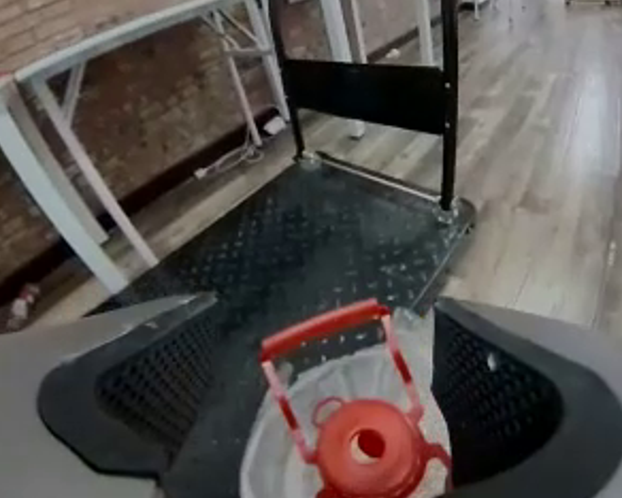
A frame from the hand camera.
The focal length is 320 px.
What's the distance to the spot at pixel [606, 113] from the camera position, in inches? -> 40.4 in.
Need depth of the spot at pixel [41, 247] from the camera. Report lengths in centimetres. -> 114.6 cm.
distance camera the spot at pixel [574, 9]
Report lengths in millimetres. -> 2043 mm.
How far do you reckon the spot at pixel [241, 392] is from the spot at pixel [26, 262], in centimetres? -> 117.4 cm.
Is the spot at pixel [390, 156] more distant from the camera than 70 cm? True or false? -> True.
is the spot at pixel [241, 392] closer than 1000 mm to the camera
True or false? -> True.
